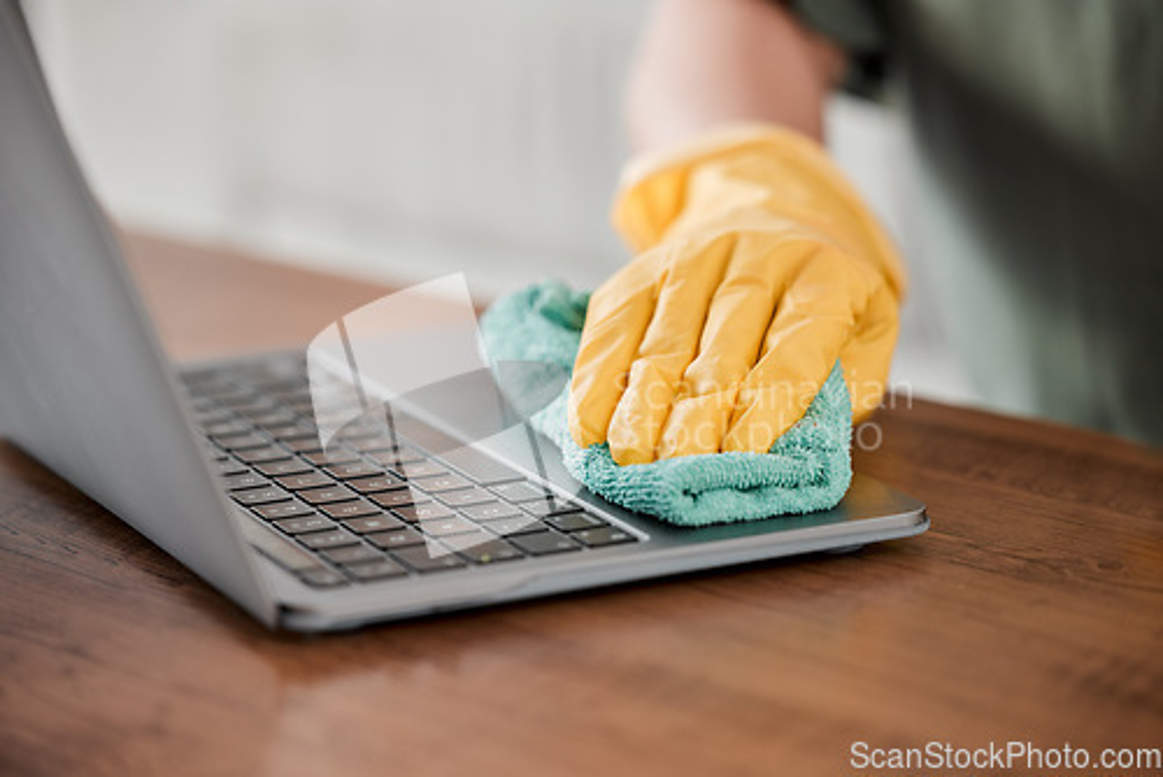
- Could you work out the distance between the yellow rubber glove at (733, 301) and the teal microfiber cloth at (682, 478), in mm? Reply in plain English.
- approx 123 millimetres
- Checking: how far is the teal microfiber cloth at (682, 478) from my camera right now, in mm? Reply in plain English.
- The teal microfiber cloth at (682, 478) sits about 724 millimetres away.
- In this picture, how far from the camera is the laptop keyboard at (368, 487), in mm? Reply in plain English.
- Maybe 763 millimetres.
